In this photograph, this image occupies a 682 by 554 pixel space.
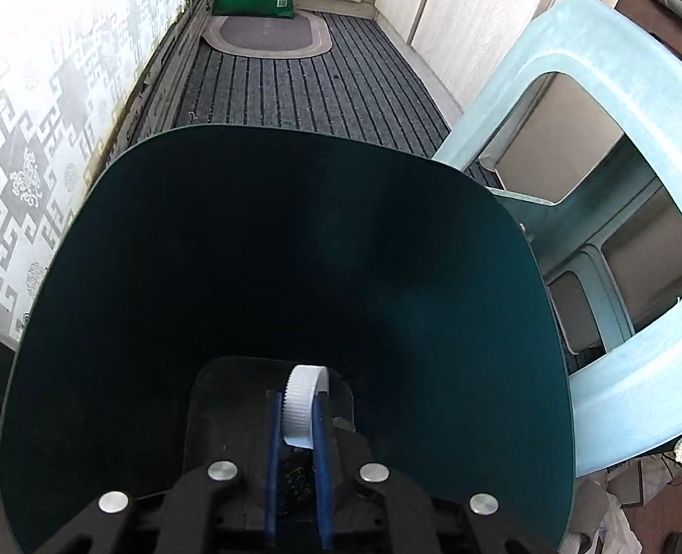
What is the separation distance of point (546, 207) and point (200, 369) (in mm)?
481

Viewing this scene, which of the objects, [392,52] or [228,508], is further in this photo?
[392,52]

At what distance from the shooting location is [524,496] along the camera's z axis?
0.432ft

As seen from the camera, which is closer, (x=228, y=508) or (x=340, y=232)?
(x=228, y=508)

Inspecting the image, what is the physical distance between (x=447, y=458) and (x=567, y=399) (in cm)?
10.8

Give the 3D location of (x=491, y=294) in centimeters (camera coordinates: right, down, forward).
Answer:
(8.8, 0.9, 19.8)

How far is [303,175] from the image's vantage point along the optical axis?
19.8 cm

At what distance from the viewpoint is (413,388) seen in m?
0.28

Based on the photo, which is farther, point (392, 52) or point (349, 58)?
point (392, 52)

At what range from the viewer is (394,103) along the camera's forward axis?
774 millimetres

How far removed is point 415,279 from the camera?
251 mm

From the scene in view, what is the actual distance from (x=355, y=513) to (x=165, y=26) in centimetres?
76.3

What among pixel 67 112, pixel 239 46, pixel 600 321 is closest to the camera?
pixel 67 112

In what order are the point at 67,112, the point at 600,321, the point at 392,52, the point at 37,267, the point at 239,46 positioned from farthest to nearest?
the point at 392,52
the point at 239,46
the point at 600,321
the point at 67,112
the point at 37,267

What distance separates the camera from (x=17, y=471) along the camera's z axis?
0.07m

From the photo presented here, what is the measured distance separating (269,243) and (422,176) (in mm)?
109

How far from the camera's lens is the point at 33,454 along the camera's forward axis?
0.08 metres

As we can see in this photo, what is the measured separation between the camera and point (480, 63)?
61.1cm

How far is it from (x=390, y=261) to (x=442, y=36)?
0.79 m

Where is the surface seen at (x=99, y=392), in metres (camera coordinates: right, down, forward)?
(-0.118, 0.056, 0.142)

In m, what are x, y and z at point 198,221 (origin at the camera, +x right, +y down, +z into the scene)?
(-0.085, -0.035, 0.205)

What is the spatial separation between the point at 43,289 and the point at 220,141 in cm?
11.5

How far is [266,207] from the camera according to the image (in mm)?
212
